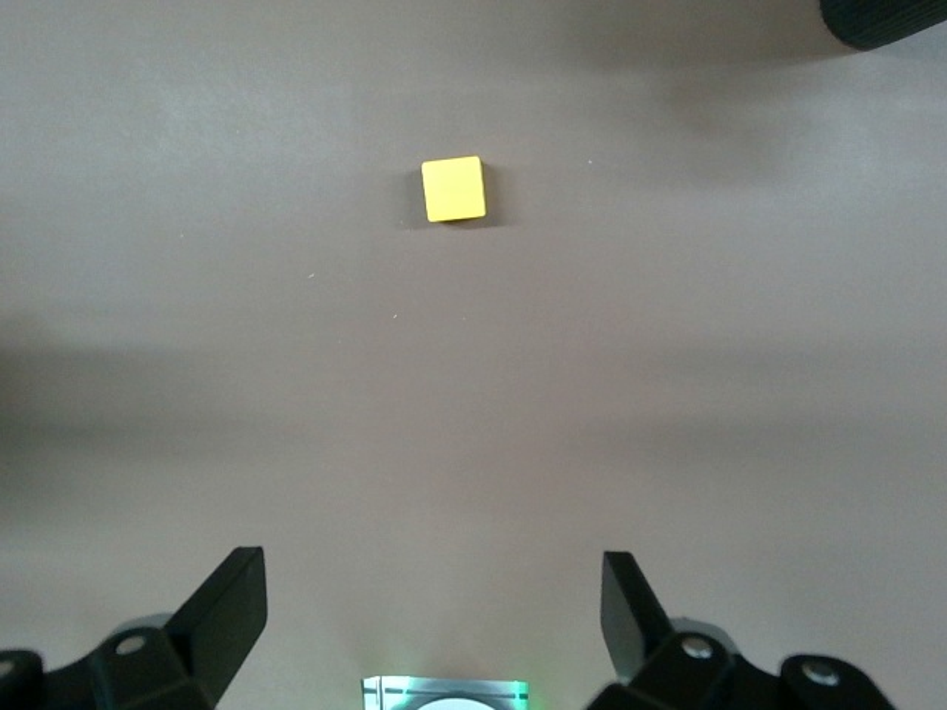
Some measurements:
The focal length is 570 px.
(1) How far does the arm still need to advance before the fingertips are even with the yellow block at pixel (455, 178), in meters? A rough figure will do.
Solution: 0.34 m
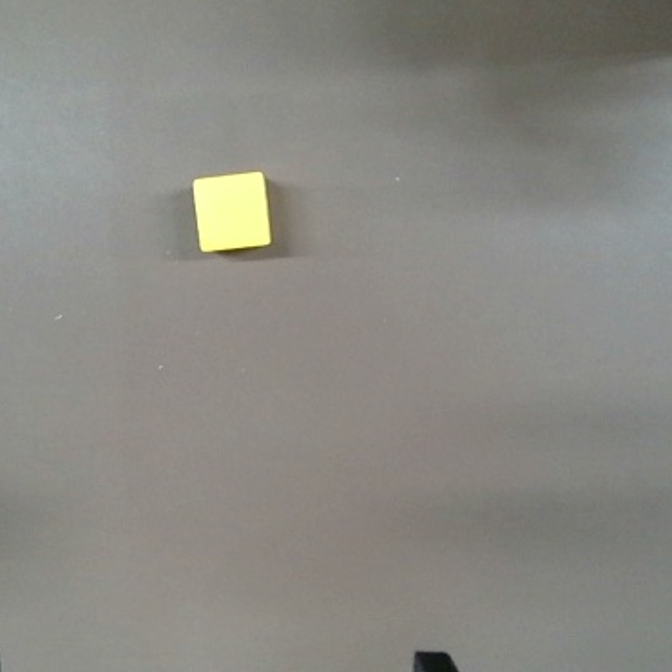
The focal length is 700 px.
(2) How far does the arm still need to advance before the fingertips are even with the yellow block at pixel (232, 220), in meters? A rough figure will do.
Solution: 0.35 m
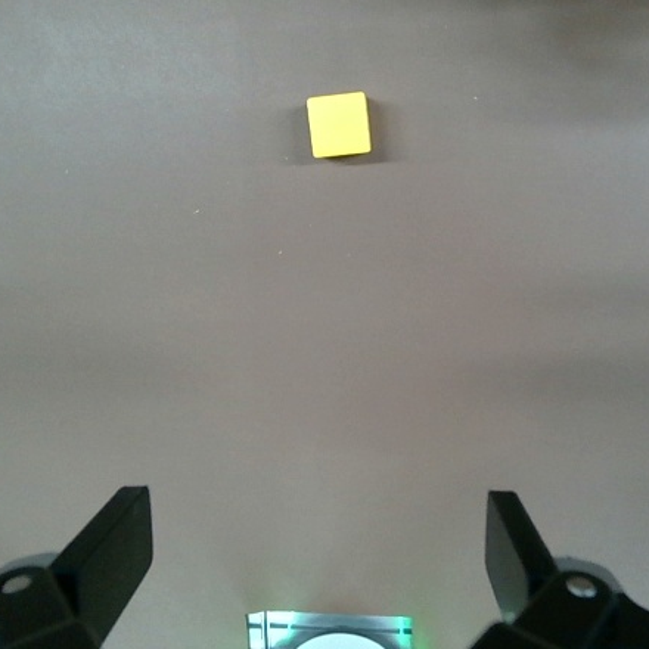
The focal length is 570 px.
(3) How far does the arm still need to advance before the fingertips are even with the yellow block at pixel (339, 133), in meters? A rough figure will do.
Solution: 0.34 m
